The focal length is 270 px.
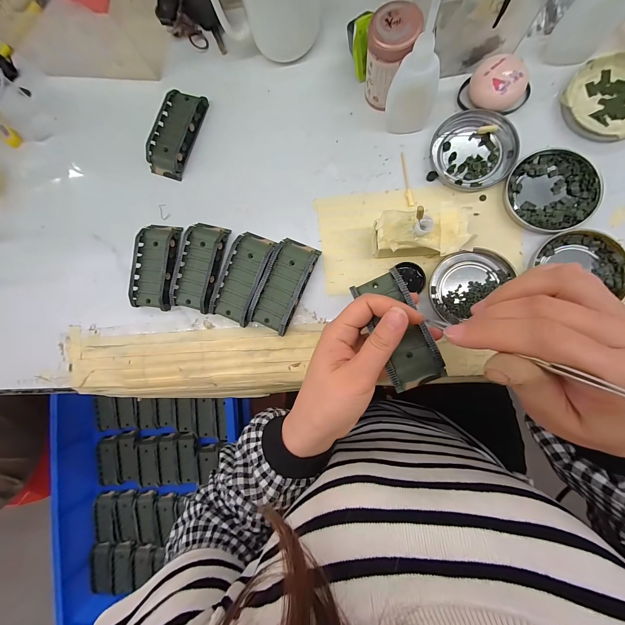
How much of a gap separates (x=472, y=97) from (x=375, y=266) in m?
0.192

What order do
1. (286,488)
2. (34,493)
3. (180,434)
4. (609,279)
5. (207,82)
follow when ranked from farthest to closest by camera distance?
1. (34,493)
2. (180,434)
3. (207,82)
4. (609,279)
5. (286,488)

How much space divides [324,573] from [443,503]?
88mm

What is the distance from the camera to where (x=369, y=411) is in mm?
362

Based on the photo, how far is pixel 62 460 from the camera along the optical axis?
1.680ft

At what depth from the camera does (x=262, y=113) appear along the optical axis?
0.309 metres

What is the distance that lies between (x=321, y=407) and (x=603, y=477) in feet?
0.585

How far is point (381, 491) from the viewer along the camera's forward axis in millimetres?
187

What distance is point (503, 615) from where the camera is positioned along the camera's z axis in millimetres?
134

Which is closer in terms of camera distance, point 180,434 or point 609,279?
point 609,279

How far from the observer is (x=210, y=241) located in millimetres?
291

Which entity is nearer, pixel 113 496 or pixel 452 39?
pixel 452 39

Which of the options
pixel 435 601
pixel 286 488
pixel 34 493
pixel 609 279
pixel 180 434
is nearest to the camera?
pixel 435 601

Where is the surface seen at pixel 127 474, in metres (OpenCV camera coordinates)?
(-0.383, 0.337, 0.550)

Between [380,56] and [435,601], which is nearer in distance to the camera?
[435,601]

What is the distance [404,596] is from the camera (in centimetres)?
14.1

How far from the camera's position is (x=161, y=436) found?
55.4 centimetres

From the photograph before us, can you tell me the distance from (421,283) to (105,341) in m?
0.370

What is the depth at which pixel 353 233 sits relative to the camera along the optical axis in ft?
0.931

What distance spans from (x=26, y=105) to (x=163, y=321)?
13.36 inches

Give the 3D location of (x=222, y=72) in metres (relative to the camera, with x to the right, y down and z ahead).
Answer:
(-0.107, -0.287, 0.317)

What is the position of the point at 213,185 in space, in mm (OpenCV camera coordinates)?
(-116, -149, 311)

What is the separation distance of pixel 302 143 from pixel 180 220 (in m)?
0.167
